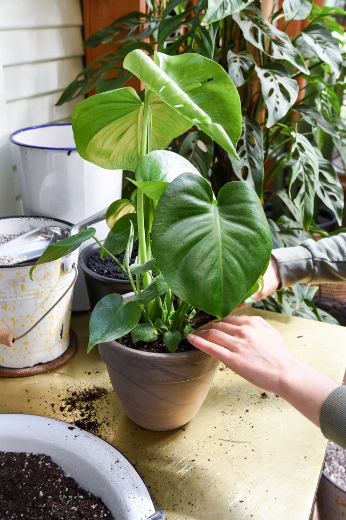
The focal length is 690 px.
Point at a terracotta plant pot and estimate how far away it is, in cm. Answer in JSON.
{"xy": [158, 383], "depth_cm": 103.4}
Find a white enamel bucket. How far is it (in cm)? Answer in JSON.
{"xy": [63, 182], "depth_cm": 134.1}
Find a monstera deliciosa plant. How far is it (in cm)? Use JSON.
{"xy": [171, 200], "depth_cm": 90.9}
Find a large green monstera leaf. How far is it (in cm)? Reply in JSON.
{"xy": [168, 110], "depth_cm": 109.5}
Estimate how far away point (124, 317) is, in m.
1.003
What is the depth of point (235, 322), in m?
1.097
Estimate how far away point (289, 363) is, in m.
1.056
